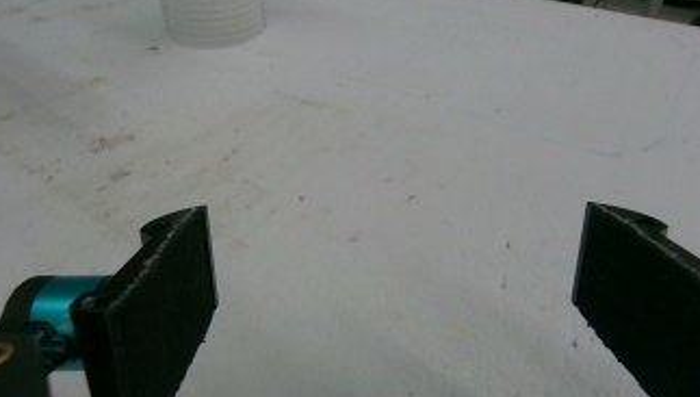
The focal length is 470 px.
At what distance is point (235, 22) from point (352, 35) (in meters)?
0.079

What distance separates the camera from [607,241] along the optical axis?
0.090 metres

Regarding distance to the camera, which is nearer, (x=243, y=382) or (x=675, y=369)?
(x=675, y=369)

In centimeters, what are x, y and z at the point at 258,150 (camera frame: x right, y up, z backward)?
(-4.3, 2.2, -22.1)

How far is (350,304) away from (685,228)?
132 mm

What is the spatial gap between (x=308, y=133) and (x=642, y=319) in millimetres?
175

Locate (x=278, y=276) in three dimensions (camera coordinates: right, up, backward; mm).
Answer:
(-25, -27, -163)

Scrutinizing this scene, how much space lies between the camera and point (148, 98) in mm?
261

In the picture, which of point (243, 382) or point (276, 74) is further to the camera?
point (276, 74)

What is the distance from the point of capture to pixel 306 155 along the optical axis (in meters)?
0.217

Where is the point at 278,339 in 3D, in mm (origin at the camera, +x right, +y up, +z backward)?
(-22, -43, -144)

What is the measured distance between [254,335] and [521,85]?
20.7 cm

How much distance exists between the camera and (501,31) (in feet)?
1.090

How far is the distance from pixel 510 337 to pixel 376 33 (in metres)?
0.245

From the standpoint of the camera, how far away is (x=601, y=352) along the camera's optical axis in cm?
13.9

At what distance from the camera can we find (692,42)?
315mm

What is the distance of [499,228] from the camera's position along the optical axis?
0.180 m

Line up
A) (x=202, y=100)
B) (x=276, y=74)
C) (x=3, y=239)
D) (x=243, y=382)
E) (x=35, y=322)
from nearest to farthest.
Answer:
(x=35, y=322)
(x=243, y=382)
(x=3, y=239)
(x=202, y=100)
(x=276, y=74)

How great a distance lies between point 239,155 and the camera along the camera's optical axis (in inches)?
8.61

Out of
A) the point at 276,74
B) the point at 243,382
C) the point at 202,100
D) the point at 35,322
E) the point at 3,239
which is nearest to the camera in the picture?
the point at 35,322

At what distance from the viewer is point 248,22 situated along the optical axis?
31.7cm

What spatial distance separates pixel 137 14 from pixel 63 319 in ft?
1.189

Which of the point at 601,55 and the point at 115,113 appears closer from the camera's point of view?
the point at 115,113
